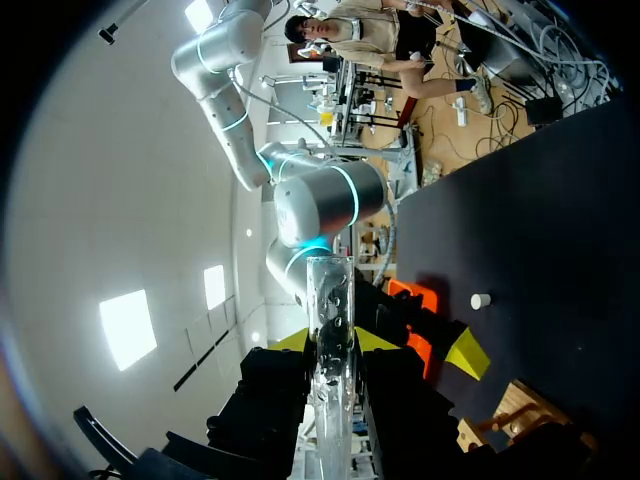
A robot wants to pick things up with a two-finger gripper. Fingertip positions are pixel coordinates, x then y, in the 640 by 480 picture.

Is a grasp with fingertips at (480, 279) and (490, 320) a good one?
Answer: Yes

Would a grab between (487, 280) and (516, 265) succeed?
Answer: No

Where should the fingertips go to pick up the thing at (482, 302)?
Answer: [[483, 286], [485, 314]]

